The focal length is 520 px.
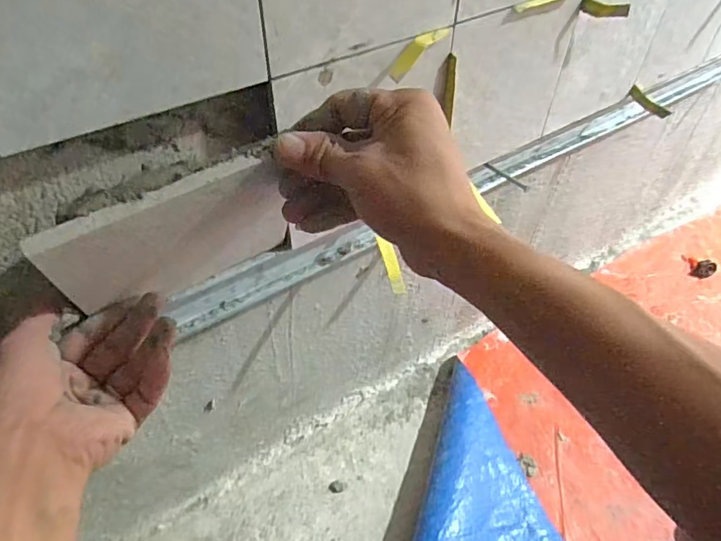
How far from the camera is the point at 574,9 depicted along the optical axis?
17.50 inches

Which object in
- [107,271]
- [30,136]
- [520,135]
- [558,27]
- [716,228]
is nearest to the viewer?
[30,136]

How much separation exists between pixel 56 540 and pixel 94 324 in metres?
0.13

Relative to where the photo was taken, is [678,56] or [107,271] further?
[678,56]

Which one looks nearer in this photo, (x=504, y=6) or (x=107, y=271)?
(x=107, y=271)

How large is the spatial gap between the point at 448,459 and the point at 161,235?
50.5 centimetres

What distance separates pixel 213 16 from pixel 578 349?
0.821ft

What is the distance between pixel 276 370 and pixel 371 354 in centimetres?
15.4

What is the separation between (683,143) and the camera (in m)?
0.87

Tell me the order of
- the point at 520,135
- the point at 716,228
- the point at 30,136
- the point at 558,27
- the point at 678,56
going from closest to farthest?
1. the point at 30,136
2. the point at 558,27
3. the point at 520,135
4. the point at 678,56
5. the point at 716,228

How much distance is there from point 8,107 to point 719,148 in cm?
116.2

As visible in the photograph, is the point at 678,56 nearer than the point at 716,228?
Yes

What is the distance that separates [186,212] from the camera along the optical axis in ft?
0.93

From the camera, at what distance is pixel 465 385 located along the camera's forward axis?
2.393 feet

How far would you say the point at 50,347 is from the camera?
29.7 centimetres

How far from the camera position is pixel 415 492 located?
2.205 ft

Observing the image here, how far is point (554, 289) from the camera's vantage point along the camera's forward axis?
0.780 ft

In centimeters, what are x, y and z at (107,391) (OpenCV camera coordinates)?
(-16.1, 7.7, 33.1)

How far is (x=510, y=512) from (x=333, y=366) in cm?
28.3

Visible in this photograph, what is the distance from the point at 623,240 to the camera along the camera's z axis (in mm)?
988

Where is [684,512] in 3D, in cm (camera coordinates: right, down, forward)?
(14.1, 10.5, 22.4)

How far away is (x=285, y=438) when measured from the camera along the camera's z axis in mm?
690

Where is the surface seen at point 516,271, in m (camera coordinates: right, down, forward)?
(0.074, 0.001, 0.245)
